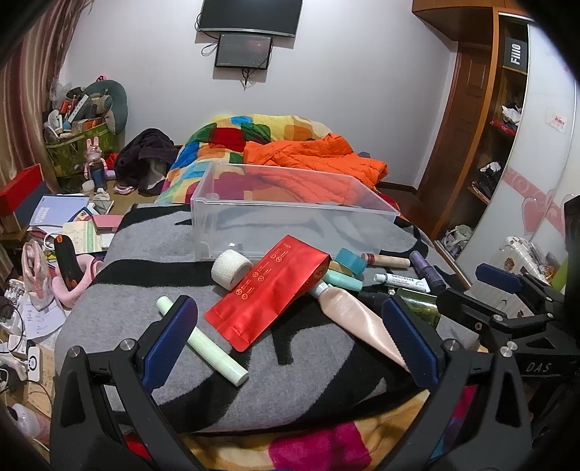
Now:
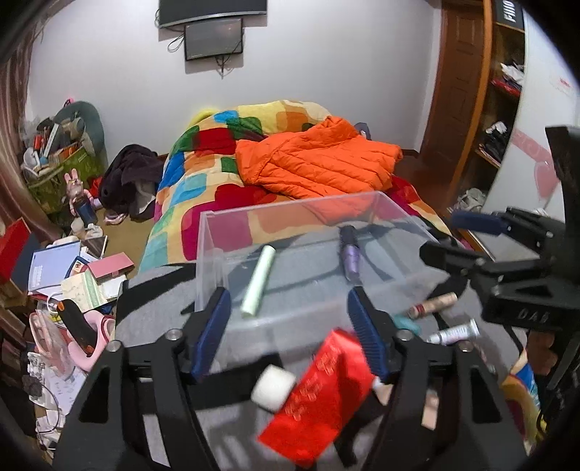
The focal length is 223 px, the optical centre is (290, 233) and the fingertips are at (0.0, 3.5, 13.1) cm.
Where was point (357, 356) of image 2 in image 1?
[303, 252]
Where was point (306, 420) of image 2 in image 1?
[251, 299]
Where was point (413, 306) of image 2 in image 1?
[365, 253]
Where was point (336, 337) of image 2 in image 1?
[289, 238]
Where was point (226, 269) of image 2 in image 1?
[217, 210]
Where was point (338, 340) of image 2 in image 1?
[290, 240]
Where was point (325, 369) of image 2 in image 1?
[276, 258]
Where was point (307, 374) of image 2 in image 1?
[261, 262]
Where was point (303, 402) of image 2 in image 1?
[253, 283]
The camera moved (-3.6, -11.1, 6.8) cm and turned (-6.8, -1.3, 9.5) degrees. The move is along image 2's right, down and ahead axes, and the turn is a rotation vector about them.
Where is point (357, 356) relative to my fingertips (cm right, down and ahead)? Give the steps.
In image 1: (303, 252)
Lens distortion: too large to triangulate
Depth ≈ 15.5 cm
Right of the camera ≈ 5.4 cm
Down from the camera ≈ 9.9 cm
Offset = (right, down, depth) - fingertips = (5.4, 9.9, 15.5) - (0.0, 3.5, 13.1) = (5.4, 6.4, 2.4) cm
Between the fingers? no
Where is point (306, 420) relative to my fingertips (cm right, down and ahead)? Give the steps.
In image 1: (251, 299)
Lens distortion: too large to triangulate
Depth ≈ 13.4 cm
Right of the camera ≈ 1.4 cm
Down from the camera ≈ 15.2 cm
Offset = (right, down, depth) - fingertips = (1.4, 15.2, 13.4) - (0.0, 3.5, 13.1) = (1.4, 11.7, 0.3) cm
Between the fingers? no
